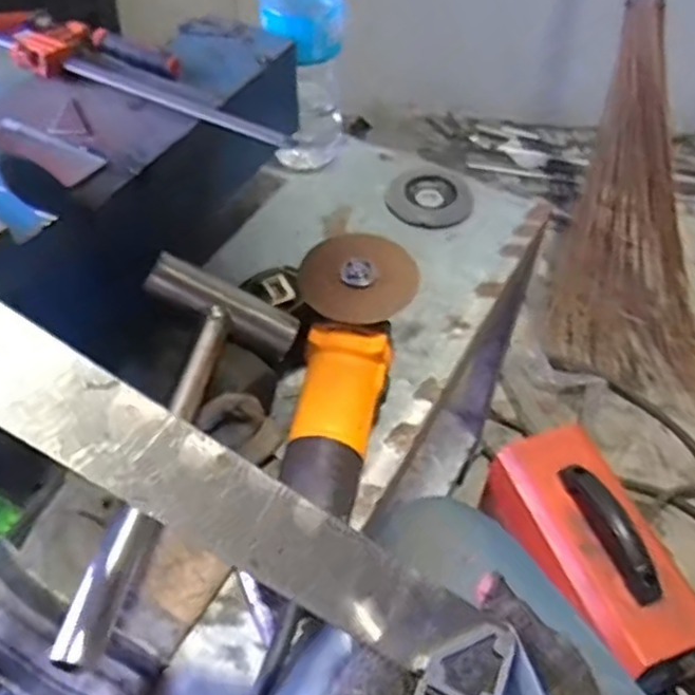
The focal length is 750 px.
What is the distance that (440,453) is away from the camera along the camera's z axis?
107.1 centimetres

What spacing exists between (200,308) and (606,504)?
1.923 feet

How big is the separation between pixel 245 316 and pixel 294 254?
0.653 feet

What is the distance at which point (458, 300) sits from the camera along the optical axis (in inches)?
27.91

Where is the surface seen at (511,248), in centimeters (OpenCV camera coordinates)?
(16.7, -10.0, 75.9)

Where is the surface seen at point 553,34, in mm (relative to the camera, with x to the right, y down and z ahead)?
(468, -710, 1683)

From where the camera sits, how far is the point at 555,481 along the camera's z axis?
0.978 meters

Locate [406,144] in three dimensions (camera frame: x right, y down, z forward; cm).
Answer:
(13.9, -48.3, 176.6)

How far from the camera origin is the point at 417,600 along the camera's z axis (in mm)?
364

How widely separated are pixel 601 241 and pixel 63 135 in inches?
42.80

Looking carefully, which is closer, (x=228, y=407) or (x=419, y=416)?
(x=228, y=407)

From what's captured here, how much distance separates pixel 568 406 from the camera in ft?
4.202

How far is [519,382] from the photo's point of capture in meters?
1.295

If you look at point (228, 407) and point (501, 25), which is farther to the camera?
point (501, 25)

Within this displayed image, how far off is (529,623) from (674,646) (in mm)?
560

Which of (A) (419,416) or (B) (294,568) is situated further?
(A) (419,416)

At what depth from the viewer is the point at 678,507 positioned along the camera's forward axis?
1173 millimetres

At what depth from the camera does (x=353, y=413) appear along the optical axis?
0.559 m

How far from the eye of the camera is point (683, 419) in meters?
1.293

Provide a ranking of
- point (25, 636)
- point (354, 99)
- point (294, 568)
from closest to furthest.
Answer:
point (294, 568), point (25, 636), point (354, 99)

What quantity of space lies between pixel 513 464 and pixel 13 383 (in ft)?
2.647

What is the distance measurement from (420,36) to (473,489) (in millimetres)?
1269

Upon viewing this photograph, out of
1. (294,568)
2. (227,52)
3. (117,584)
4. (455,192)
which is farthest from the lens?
(455,192)
